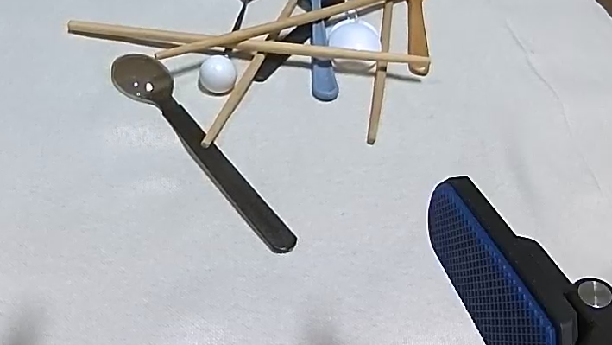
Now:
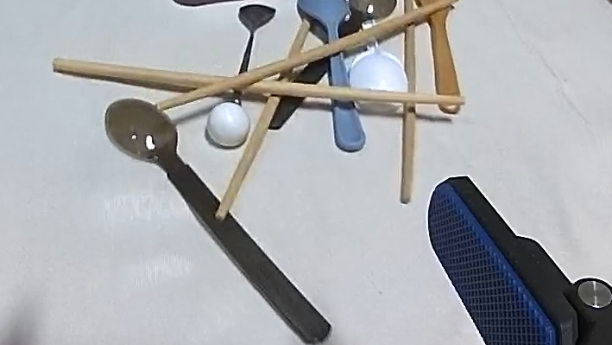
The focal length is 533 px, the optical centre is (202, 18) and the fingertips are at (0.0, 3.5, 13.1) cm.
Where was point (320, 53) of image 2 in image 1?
[304, 18]
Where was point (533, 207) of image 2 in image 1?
[495, 159]
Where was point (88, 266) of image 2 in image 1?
[88, 184]
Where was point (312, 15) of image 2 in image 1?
out of view
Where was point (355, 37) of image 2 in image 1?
[336, 8]
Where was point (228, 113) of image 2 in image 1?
[218, 64]
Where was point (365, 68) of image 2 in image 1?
[343, 33]
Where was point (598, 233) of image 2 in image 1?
[556, 182]
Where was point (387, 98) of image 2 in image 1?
[361, 56]
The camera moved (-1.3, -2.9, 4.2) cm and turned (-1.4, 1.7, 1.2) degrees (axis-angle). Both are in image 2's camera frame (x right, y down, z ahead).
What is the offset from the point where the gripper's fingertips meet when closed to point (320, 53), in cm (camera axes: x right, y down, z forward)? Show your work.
Match in image 1: (304, 18)
Lens distortion: small
Corrected for the turn = (304, 18) rotated by (1.4, -1.7, -1.2) degrees = (288, 3)
Disparity in y = 3 − 53 = -50 px
Pixels from centre = 3 − 18 = -15 px
Depth = (focal length × move down − pixels from centre × move ahead) ÷ disparity = (533 × (-2.9) − (-15) × 4.2) ÷ (-50) = (-1545.7 − (-63)) ÷ (-50) = -1482.7 ÷ (-50) = 29.7 cm
Right of the camera = (x − centre x) × depth ÷ focal length = (320 − 202) × 29.7 ÷ 533 = 6.6 cm
Down from the camera = (y − centre y) × depth ÷ focal length = (53 − 18) × 29.7 ÷ 533 = 2.0 cm
From the fingertips = (right, down, depth) − fingertips = (6.6, 2.0, 29.7) − (0.0, 3.5, 13.1) = (6.6, -1.5, 16.6) cm
Between the fingers? no
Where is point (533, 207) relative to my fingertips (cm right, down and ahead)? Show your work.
Match in image 1: (495, 159)
Lens distortion: too large to triangulate
Depth by eye ≈ 21.4 cm
Right of the camera ≈ 16.4 cm
Down from the camera ≈ 9.3 cm
From the fingertips = (right, down, depth) − fingertips = (16.4, 9.3, 21.4) − (0.0, 3.5, 13.1) = (16.4, 5.8, 8.3) cm
Between the fingers? no
